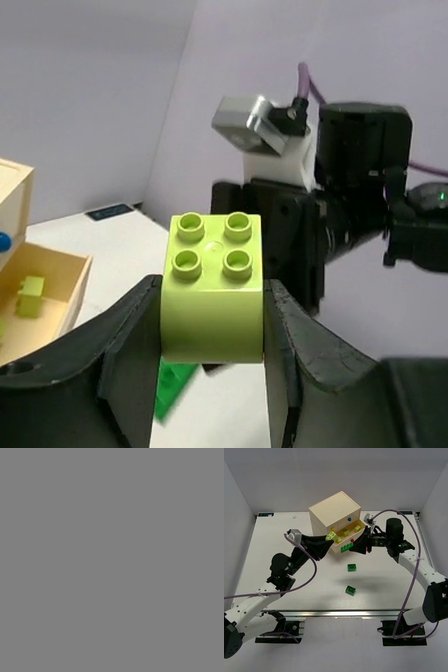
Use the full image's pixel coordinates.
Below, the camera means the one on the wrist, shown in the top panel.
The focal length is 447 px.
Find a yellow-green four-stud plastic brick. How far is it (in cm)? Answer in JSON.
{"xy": [213, 285], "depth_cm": 13.7}
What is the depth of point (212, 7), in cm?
81.0
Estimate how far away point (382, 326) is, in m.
0.784
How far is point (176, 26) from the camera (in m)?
0.820
